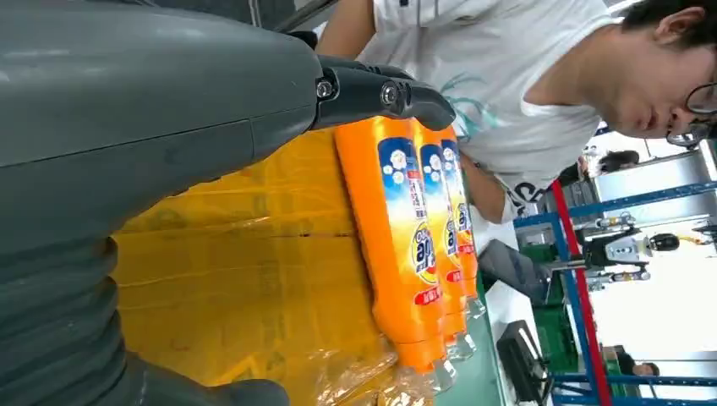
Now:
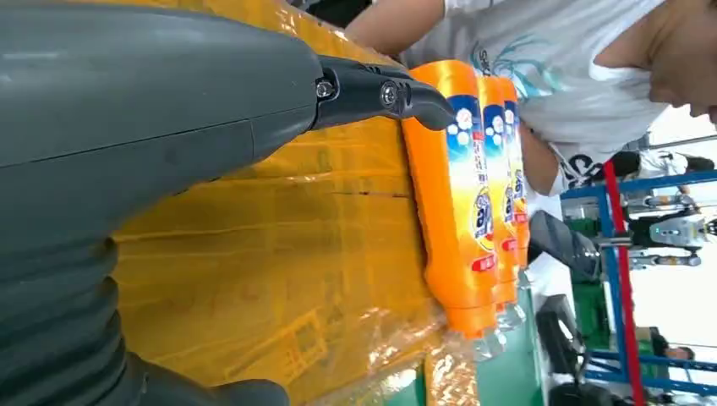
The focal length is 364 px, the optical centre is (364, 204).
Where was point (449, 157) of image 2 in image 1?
[386, 196]
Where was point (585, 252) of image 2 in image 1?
[537, 277]
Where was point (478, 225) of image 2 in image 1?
[419, 259]
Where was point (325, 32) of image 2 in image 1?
hidden
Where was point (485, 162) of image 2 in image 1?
[423, 199]
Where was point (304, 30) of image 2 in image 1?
hidden
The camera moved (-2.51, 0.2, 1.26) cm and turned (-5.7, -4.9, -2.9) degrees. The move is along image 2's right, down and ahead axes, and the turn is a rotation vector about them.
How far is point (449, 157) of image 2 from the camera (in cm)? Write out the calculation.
Match in image 1: (386, 196)
Lens distortion: small
Corrected for the turn = (386, 196) rotated by (5.7, 4.9, 2.9) degrees = (419, 161)
Disparity in x = 419 - 449 = -30 px
Pixels from centre = 419 - 364 = 55 px
Depth = (focal length · move right - pixels from centre · move ahead) / disparity = (364 · (-2.51) - 55 · 1.26) / (-30) = (-913.64 - 69.3) / (-30) = -982.94 / (-30) = 32.8 cm
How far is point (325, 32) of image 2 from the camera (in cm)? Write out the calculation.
Match in image 1: hidden, so can't triangulate
Depth by eye ≈ 28.9 cm
